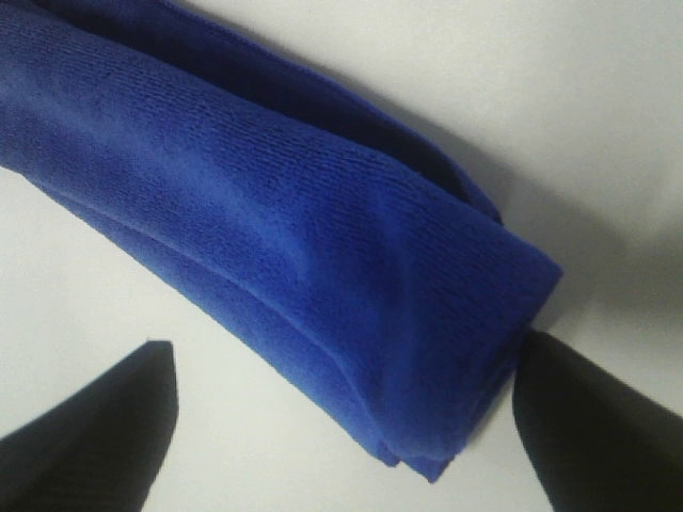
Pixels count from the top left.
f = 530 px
In the left-right direction, how far is the blue towel at <304, 218> from the fingers? Measure in meters. Return JSON. Count right as positive. Answer: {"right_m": -0.008}
Find how much the blue towel at <304, 218> is above or below the end effector axis, per the wrist camera. Measure in meters. Return JSON. Use signs: + is down. Answer: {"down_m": -0.033}
Looking down the gripper's axis, how far ahead of the tips is the blue towel at <304, 218>? Measure in meters. Return JSON. Answer: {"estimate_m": 0.013}
